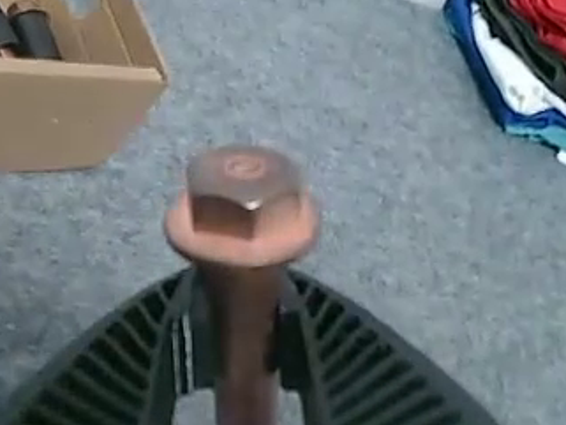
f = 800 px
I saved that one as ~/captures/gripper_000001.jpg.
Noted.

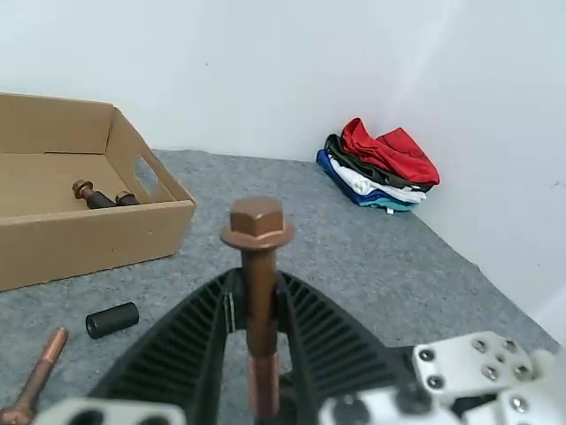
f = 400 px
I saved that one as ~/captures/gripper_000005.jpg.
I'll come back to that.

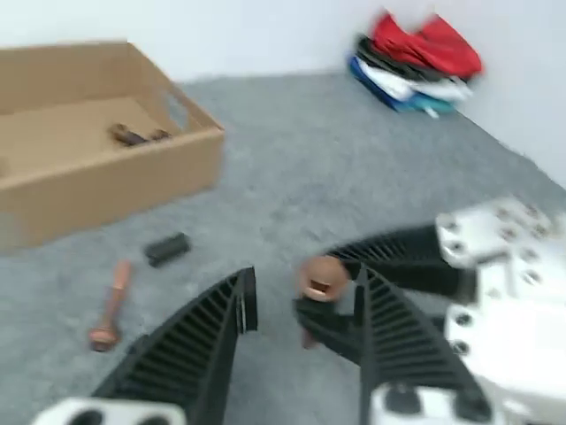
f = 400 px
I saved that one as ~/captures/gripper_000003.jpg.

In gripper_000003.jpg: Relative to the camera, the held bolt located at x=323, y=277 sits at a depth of 16.6 cm.
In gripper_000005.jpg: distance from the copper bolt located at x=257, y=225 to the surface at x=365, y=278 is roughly 36.8 cm
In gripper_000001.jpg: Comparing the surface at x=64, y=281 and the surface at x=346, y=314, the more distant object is the surface at x=64, y=281.
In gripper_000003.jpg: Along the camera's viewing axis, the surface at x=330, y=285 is 16.6 cm out.
